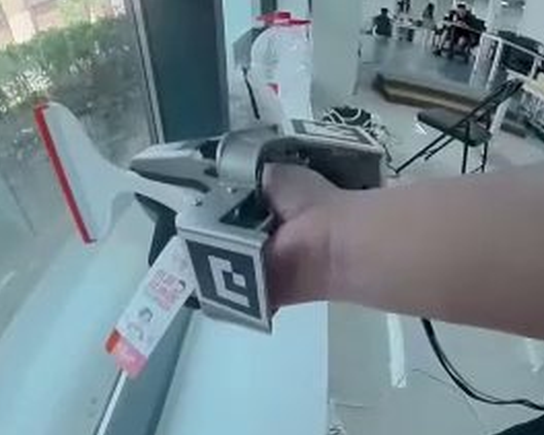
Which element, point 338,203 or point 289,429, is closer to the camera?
point 338,203

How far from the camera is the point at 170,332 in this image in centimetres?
53.4

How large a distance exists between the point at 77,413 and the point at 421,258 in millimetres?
630

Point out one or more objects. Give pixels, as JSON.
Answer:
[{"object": "red blade", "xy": [60, 174]}]

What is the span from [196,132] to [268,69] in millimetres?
843

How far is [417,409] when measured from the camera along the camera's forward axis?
0.885 metres

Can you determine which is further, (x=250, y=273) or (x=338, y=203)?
(x=338, y=203)

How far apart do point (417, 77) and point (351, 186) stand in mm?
4757

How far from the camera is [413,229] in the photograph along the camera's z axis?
0.491ft

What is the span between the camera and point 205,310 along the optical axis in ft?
0.617

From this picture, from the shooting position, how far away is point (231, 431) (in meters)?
0.436

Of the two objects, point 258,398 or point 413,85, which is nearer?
point 258,398

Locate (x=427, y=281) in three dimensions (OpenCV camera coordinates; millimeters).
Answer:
(75, 26, 146)

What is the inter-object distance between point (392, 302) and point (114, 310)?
68.5 centimetres

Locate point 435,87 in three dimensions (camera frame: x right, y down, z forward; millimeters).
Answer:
(2054, -1681, 3970)

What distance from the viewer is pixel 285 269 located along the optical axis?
167mm

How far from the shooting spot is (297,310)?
2.219 ft

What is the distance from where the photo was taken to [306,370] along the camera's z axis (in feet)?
1.818
